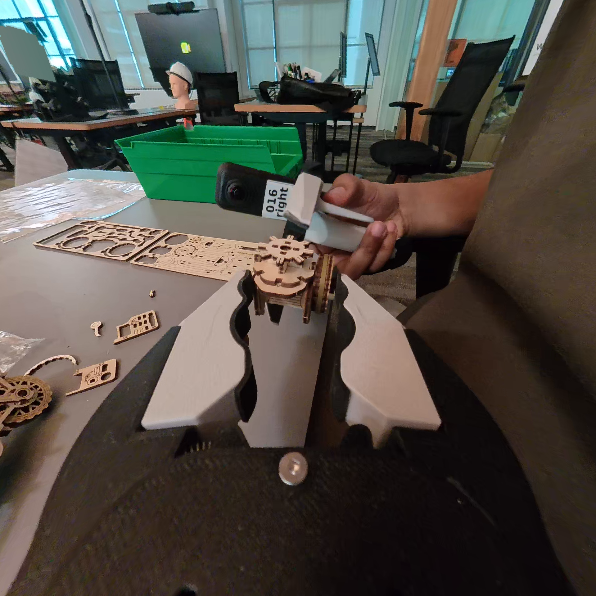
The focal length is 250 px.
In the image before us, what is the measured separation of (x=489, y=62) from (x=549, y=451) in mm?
2202

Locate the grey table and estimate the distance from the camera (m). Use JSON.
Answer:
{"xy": [80, 290], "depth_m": 0.285}

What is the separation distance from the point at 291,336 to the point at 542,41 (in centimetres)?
72.9

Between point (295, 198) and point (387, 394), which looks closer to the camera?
point (387, 394)

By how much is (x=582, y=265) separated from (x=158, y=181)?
1.872ft

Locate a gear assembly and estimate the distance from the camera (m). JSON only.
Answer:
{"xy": [22, 399], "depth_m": 0.165}

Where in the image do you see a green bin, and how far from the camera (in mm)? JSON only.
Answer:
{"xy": [209, 161], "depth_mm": 424}

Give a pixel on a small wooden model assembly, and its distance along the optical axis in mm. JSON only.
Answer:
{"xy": [280, 283], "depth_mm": 124}

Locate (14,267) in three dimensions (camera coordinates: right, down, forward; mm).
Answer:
(-363, -39, 320)

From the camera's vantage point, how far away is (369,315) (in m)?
0.099

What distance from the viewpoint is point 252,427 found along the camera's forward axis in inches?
6.72

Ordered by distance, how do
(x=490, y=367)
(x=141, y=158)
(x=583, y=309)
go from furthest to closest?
(x=141, y=158), (x=490, y=367), (x=583, y=309)

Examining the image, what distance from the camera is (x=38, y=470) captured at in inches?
5.99

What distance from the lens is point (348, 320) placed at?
10.1 cm

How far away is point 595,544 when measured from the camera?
0.082m

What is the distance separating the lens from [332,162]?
2.830 metres

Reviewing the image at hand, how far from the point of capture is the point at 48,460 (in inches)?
6.16

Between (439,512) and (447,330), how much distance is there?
153 millimetres

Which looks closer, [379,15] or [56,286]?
[56,286]

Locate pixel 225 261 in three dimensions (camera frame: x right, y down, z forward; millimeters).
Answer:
(-94, -47, 323)

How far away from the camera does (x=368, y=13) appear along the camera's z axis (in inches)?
178.59
